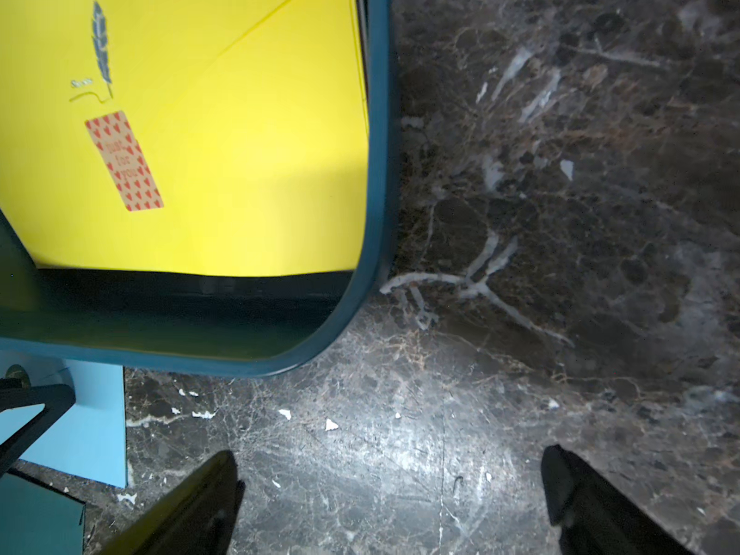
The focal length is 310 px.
tcp to the brown sticker along the approach axis, how far
(Unit: centimeters) Tell me briefly.
Answer:
Close to 8.0 cm.
The brown sticker sideways from the fingers: how far? (Unit: centimeters) Tell me briefly.
Answer:
It's 11.7 cm to the left.
How much higher or lower than the tool line is the brown sticker, as seen by the wrist camera? (Unit: centimeters) Tell me briefly.
Answer:
Should be 7.3 cm up.
